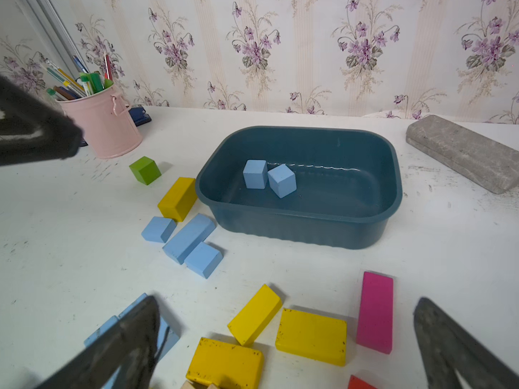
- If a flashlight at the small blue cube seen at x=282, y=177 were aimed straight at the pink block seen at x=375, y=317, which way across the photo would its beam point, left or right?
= right
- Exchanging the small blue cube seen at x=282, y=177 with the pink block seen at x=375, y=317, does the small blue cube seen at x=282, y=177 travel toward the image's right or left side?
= right
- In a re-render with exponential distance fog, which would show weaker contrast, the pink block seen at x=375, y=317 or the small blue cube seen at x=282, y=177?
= the small blue cube
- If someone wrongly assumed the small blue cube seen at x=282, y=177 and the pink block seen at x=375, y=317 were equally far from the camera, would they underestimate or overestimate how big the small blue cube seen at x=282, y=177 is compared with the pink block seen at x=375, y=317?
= underestimate
